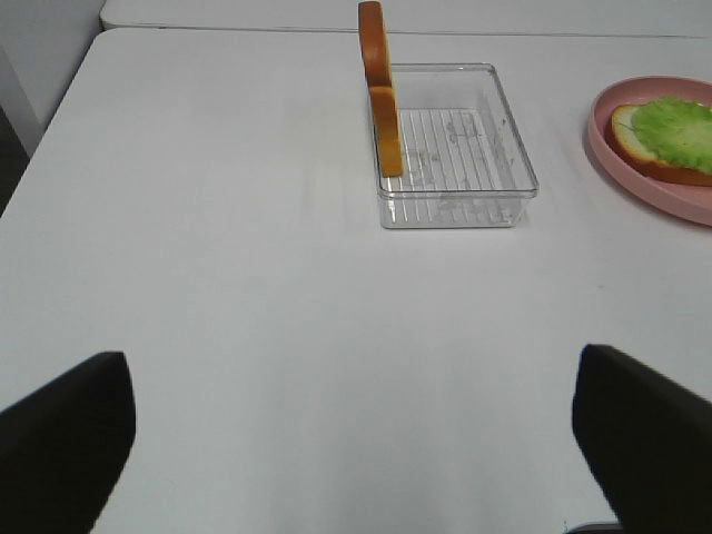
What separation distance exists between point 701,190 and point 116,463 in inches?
22.10

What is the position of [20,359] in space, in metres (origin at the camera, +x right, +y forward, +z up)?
(-0.234, 0.389, -0.082)

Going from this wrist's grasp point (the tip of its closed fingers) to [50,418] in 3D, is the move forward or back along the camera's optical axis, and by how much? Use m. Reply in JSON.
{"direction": "back", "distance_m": 0.031}

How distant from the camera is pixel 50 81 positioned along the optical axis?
1.892ft

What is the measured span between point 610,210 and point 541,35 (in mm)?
311

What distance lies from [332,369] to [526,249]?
20.2 cm

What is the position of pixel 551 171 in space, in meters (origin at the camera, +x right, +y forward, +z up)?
(0.193, 0.539, 0.069)

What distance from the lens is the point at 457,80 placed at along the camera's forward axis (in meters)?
0.58

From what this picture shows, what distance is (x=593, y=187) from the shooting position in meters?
0.53

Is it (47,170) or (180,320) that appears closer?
(180,320)

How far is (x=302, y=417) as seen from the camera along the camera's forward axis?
36.8 cm

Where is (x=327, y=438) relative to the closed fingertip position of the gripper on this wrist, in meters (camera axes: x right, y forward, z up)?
(-0.017, 0.239, -0.096)

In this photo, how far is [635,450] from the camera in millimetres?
99

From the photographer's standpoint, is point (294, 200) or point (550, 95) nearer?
point (294, 200)

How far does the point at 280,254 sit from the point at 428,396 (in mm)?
168

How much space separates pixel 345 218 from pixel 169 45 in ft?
1.14

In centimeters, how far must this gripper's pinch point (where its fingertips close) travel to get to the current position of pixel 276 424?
26.5

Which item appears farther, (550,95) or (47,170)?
(550,95)

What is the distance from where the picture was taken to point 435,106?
1.958 ft

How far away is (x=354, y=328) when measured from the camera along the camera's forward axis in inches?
16.33

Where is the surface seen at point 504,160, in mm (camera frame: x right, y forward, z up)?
(143, 521, 78)

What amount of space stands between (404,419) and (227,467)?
11.8cm

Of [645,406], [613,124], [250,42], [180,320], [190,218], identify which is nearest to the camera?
[645,406]

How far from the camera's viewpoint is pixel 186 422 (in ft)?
1.19

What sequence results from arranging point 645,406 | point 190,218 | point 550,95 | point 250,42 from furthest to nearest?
point 250,42 > point 550,95 > point 190,218 > point 645,406

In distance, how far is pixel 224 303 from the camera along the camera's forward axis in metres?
0.43

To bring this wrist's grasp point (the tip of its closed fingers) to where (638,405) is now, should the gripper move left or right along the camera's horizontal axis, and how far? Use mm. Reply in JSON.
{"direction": "right", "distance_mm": 50}
